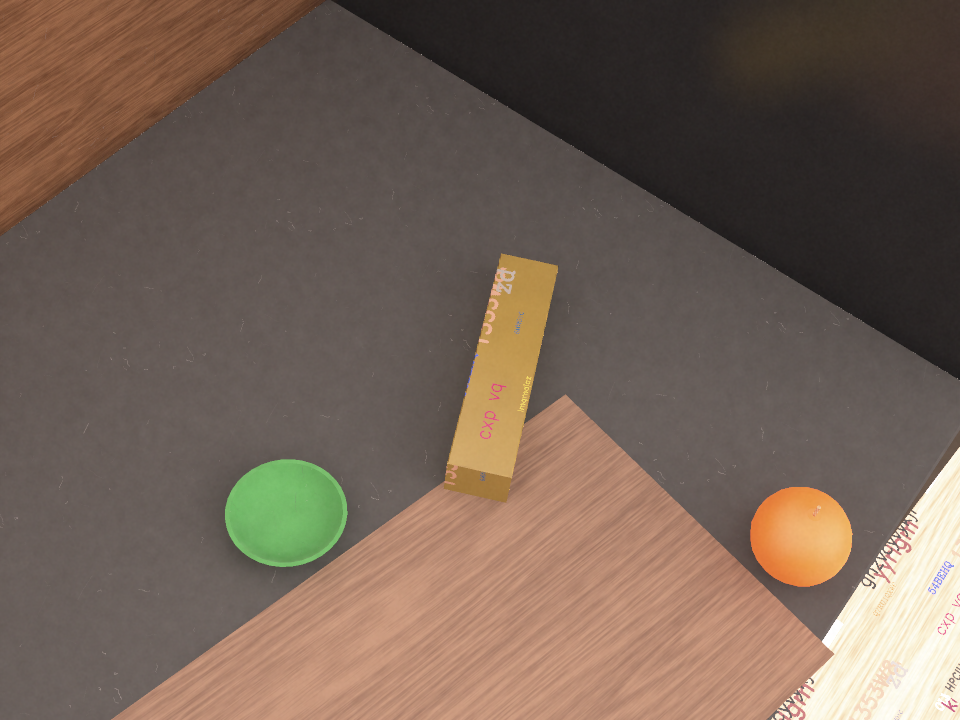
Input: Hey, how wide's the box? (Unit: mm)
Output: 44 millimetres.
Input: Width of the bowl please. (Unit: mm)
Output: 80 millimetres.
Input: Kindly provide the distance between the bowl seen at (286, 513) and the box seen at (501, 379). (Unit: mm)
Output: 177 millimetres.
